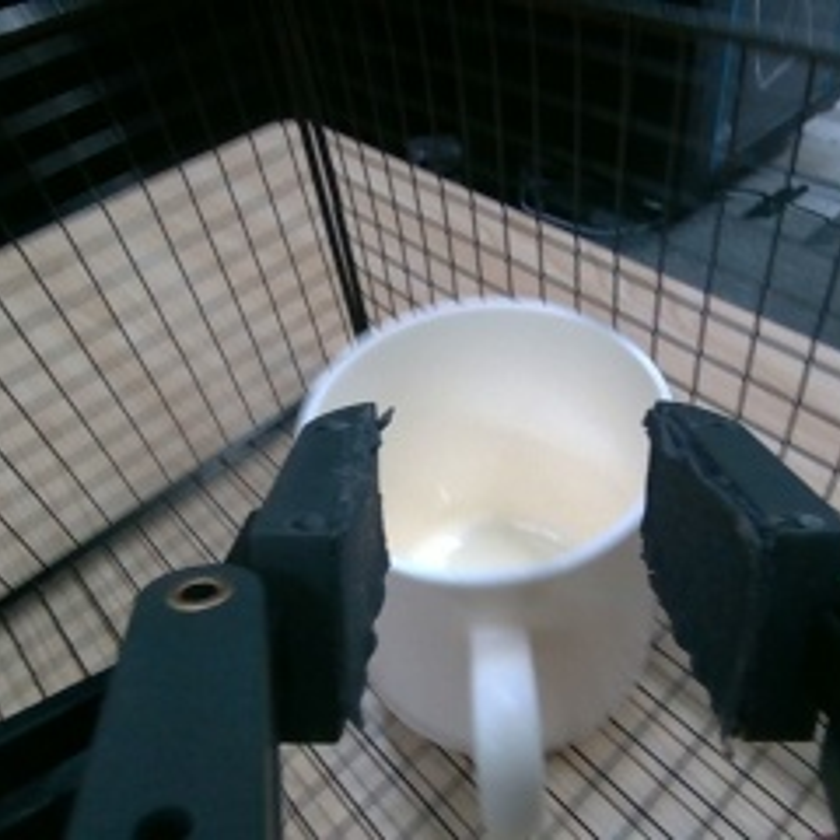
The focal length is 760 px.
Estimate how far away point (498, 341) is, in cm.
19.6
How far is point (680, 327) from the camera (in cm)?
32.7
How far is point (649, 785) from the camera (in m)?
0.196
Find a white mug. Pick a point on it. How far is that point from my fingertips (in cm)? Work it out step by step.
Where the fingertips would meet: at (513, 463), depth: about 11.2 cm
White mug: at (519, 390), depth: about 20.3 cm
Ahead = object depth - fingertip depth = 20.3 - 11.2 = 9.1 cm
Right of the fingertips: about 0.9 cm
Down from the fingertips: about -1.4 cm
Distance = sqrt(ahead^2 + right^2 + down^2) = sqrt(9.1^2 + 0.9^2 + (-1.4)^2) = 9.3 cm
